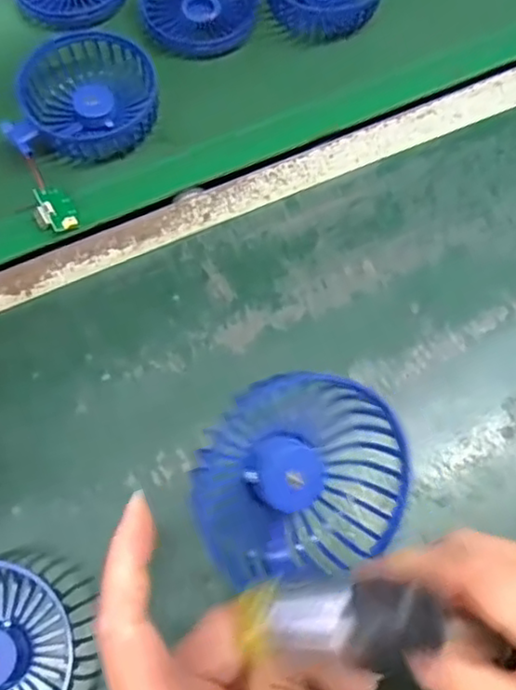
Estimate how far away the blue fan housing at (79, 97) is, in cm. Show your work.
Endpoints: (1, 124), (154, 124)
Physical span ≈ 10.2 cm
Apparent span = 154 - 1 = 153 px
Focal length ≈ 640 px
Depth = focal length · physical span / apparent span = 640 · 10.2 / 153 = 42.7 cm
